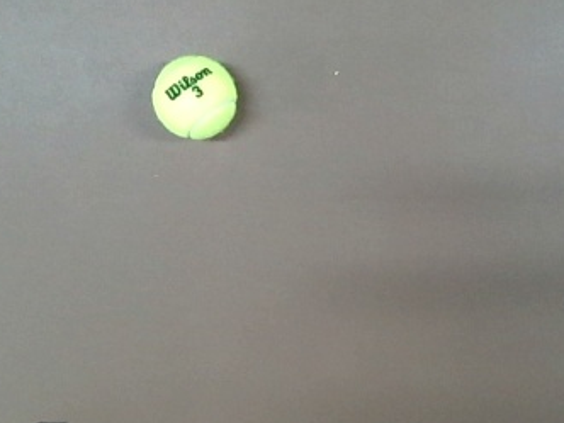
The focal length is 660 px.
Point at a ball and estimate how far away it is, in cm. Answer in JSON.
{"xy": [196, 99], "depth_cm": 52.2}
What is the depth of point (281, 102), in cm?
58.5
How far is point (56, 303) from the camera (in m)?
0.61
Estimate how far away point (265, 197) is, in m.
0.60
